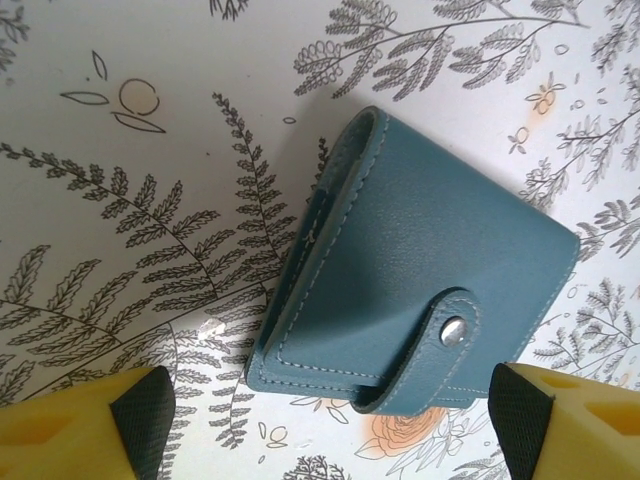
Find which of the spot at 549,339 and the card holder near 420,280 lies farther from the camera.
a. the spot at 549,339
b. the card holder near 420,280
a
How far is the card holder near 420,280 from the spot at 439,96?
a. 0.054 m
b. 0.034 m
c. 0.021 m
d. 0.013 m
a
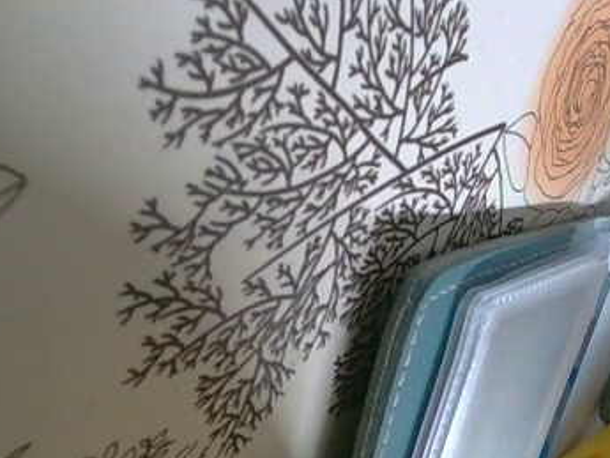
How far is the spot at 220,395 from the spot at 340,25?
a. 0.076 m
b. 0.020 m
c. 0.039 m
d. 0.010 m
c
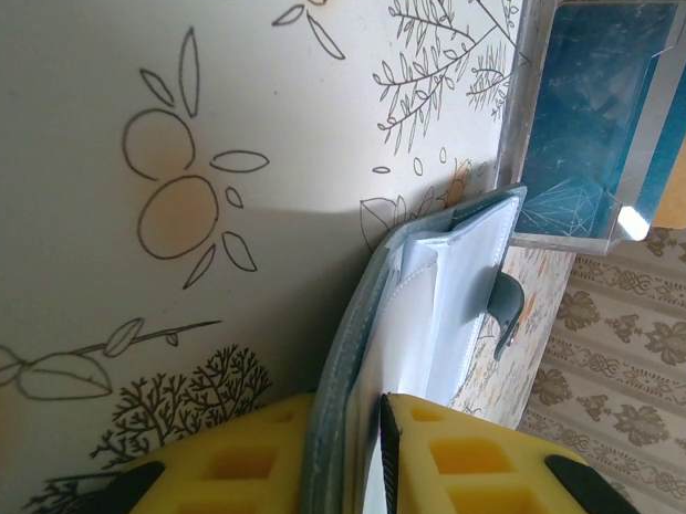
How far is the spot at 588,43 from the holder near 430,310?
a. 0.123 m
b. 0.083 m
a
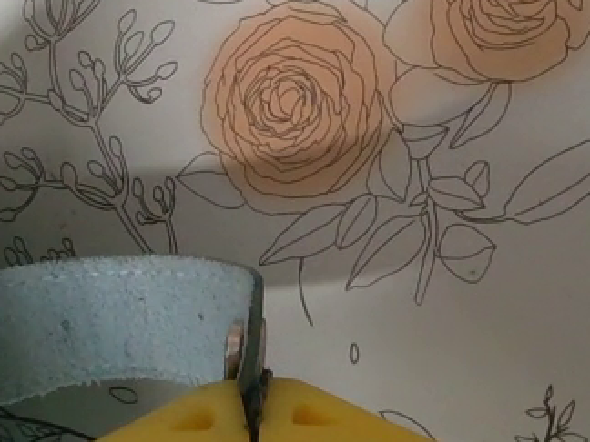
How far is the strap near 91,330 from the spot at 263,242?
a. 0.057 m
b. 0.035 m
b
